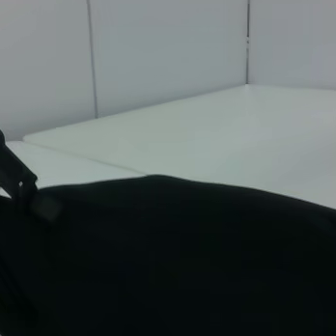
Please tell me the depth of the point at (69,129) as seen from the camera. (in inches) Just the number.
37.8

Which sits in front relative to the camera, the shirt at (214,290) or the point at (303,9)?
shirt at (214,290)

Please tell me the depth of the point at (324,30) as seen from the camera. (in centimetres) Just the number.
115.0

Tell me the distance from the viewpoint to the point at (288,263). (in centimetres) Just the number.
43.1

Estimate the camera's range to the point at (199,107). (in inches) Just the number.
43.3

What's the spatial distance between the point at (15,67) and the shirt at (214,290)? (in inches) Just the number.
26.0

